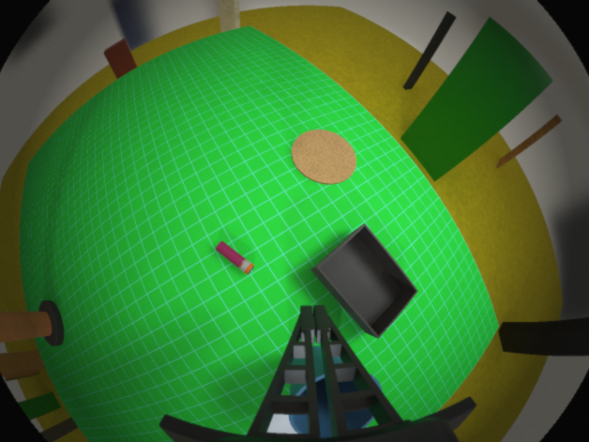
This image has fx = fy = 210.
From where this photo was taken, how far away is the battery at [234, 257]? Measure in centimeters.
22.9cm.
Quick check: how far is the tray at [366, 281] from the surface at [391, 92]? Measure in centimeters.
238.4cm.
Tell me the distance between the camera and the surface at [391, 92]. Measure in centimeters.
180.0cm.
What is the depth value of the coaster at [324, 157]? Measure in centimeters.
29.6cm.
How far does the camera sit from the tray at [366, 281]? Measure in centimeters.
24.8cm.
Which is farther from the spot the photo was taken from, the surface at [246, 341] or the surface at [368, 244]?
The surface at [368, 244].
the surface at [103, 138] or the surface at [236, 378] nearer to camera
The surface at [236, 378].
